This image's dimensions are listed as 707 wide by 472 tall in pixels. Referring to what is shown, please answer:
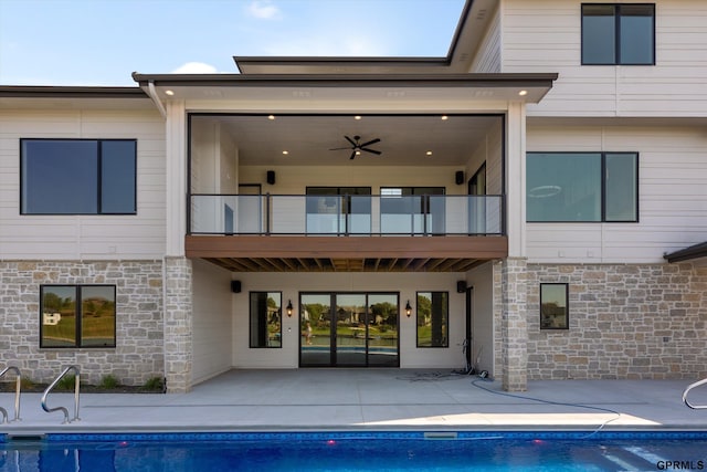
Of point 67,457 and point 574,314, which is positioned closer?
point 67,457

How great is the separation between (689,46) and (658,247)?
183 inches

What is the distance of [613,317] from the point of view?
12.4 metres

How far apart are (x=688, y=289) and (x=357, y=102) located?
886 centimetres

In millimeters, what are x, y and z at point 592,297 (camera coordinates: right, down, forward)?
(5598, 1448, 12398)

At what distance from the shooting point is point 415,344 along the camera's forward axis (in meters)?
15.0

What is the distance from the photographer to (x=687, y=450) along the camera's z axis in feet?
25.2

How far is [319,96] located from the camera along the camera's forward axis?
1087 cm

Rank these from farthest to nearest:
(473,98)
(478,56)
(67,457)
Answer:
(478,56)
(473,98)
(67,457)

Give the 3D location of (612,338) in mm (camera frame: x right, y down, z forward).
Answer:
(6041, 2396, 12352)

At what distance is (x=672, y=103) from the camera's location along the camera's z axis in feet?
39.5

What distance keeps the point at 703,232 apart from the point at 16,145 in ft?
52.5

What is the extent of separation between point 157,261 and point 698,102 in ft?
41.9

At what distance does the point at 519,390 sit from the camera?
10742 millimetres

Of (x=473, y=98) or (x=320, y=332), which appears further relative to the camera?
(x=320, y=332)

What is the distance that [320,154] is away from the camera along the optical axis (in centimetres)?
1462

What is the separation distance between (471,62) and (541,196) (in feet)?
16.1

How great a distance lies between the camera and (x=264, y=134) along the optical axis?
509 inches

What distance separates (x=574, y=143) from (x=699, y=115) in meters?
2.72

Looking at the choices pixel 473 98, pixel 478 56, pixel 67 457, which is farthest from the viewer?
pixel 478 56

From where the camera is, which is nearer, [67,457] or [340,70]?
[67,457]

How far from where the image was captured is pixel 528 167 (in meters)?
12.4

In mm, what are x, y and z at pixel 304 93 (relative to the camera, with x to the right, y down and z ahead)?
(-989, -2867, 10656)
